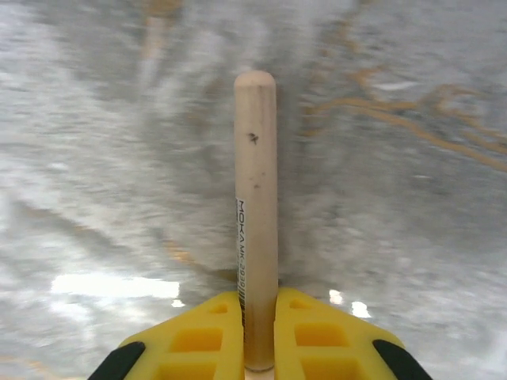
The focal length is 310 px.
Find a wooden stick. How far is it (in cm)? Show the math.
Location: (255, 190)
Opposite edges: (237, 221), (277, 221)
Size in pixels = 277 - 237 = 40 px
Physical size ~ 1.0 cm
Distance from the camera = focal length * physical size / size in pixels = 310 * 1.0 / 40 = 7.8 cm
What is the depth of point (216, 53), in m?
0.079
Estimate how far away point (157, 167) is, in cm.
8.6
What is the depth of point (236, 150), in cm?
7.8
